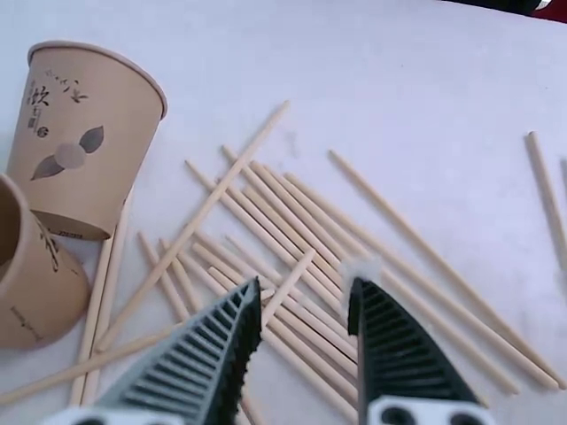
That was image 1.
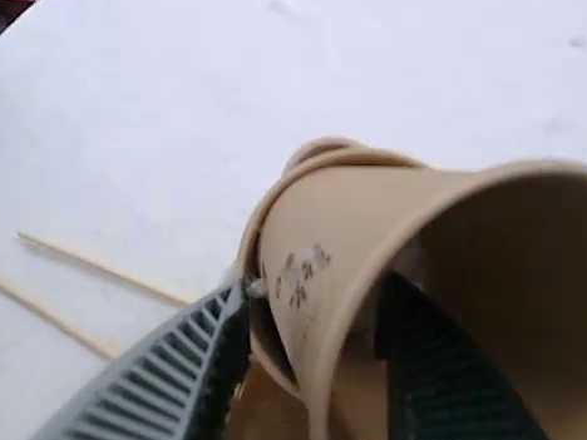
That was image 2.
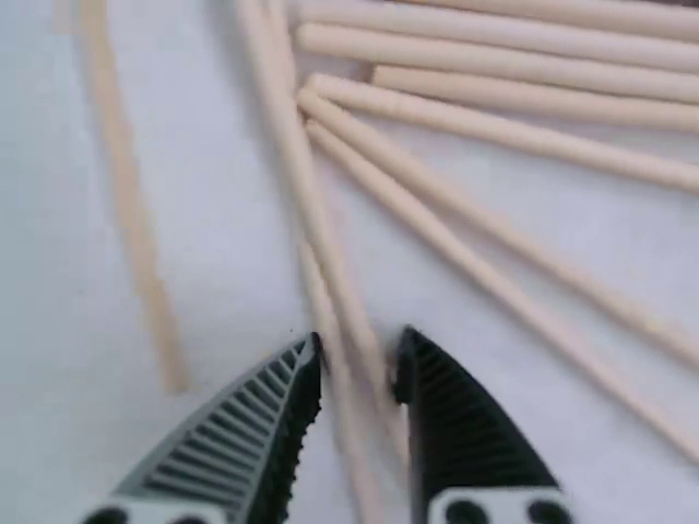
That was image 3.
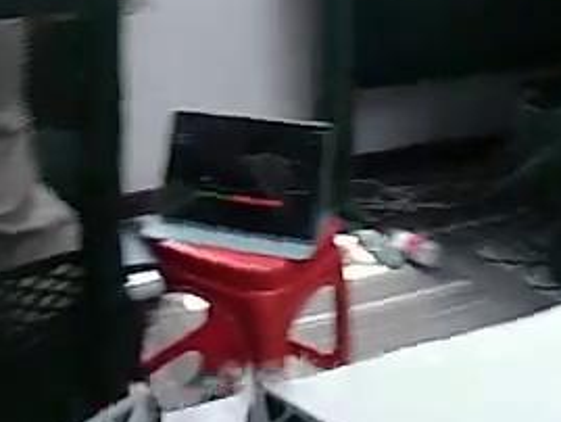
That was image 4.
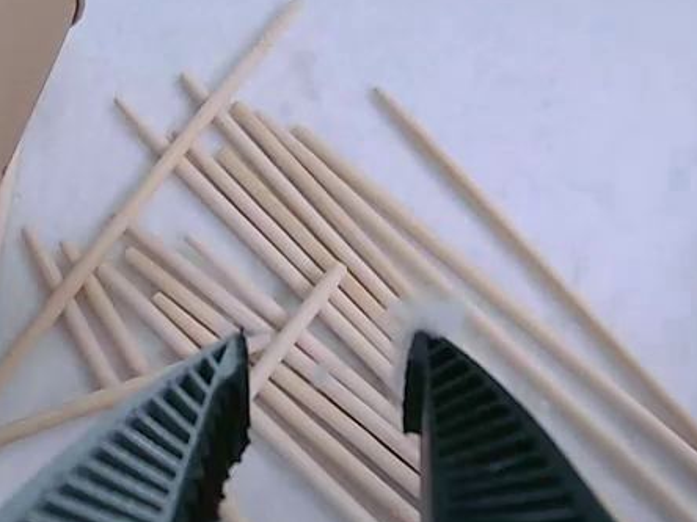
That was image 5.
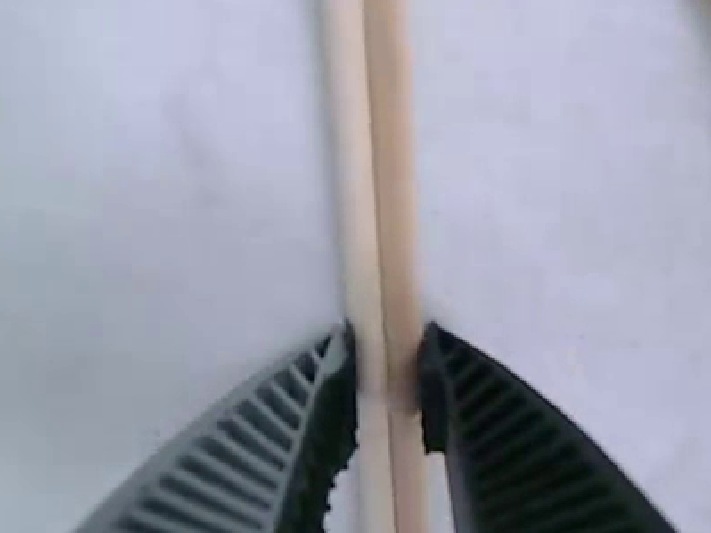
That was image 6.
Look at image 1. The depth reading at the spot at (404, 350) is 3.6 inches.
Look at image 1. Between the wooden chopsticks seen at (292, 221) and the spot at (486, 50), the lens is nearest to the wooden chopsticks seen at (292, 221).
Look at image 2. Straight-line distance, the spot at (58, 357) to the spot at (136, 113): 5.7 inches.
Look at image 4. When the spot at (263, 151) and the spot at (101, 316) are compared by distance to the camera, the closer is the spot at (101, 316).
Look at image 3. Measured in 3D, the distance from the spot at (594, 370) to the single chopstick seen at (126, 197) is 5.3 inches.
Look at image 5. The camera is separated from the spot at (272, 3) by 9.1 inches.
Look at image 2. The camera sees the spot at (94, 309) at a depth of 12.4 inches.
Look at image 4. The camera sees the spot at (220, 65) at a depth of 87.9 inches.
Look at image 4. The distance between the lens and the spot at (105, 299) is 30.6 inches.
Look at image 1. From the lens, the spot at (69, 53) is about 6.3 inches away.
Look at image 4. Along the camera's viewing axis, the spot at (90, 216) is 29.8 inches out.
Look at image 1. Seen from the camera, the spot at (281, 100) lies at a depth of 9.6 inches.
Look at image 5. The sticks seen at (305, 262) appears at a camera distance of 8.2 inches.
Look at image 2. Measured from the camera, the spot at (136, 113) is 13.4 inches away.
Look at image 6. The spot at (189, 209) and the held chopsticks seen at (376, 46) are 1.6 inches apart.
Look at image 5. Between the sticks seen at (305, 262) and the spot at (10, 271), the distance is 3.3 inches.
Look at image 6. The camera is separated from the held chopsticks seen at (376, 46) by 4.9 inches.
